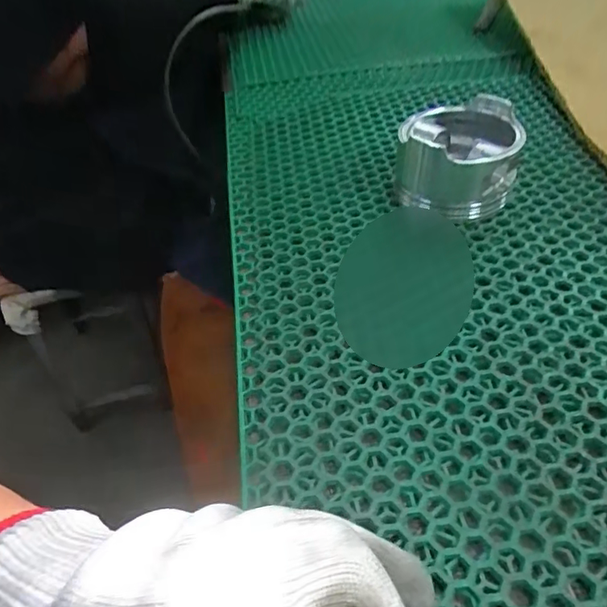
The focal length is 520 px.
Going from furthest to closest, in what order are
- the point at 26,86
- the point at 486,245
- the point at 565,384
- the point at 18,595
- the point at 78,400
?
the point at 78,400
the point at 26,86
the point at 486,245
the point at 565,384
the point at 18,595

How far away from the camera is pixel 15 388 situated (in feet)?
3.424

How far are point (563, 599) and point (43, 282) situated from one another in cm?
73.2

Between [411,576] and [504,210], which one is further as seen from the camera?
[504,210]

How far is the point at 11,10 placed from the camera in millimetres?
381

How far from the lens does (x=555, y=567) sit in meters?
0.193

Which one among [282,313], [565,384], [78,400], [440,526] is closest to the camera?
[440,526]

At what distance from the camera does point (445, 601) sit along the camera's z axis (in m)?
0.186

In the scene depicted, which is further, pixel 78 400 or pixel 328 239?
pixel 78 400

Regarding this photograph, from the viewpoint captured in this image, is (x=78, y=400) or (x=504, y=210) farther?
(x=78, y=400)

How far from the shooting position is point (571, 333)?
27.4 cm

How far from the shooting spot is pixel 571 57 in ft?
2.074

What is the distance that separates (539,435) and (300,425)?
0.107 meters

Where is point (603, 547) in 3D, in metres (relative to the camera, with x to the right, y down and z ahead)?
(0.114, 0.092, 0.196)

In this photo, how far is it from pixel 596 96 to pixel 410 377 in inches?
24.55

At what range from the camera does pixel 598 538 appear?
199mm

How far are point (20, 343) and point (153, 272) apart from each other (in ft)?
1.847

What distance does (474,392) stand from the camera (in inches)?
9.91

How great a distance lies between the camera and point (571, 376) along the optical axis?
25.4 centimetres

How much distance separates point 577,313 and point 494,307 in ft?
0.138

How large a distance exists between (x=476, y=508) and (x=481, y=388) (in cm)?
6.1

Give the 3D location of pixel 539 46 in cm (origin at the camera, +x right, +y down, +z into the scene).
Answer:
(26.1, -28.4, 59.8)

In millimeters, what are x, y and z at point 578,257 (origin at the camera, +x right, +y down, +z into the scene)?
(164, -27, 316)
